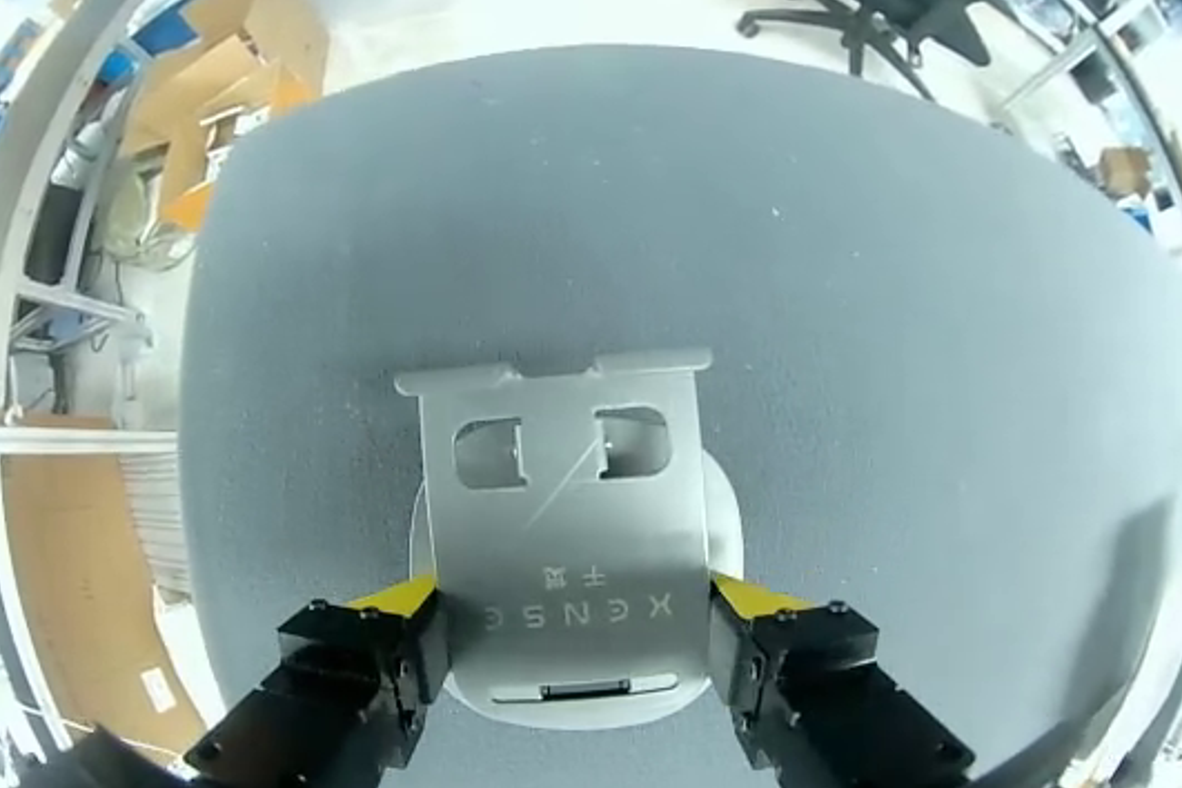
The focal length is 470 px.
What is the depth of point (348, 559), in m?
0.148
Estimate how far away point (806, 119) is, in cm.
15.8
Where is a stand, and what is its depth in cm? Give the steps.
Location: (562, 497)
Endpoints: (433, 556), (711, 533)
Apparent size = sqrt((711 - 433)**2 + (556 - 533)**2) = 279 px
Physical size ~ 6.4 cm
Distance from the camera = focal length * physical size / apparent size = 470 * 6.4 / 279 = 10.8 cm
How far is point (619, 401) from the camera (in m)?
0.103
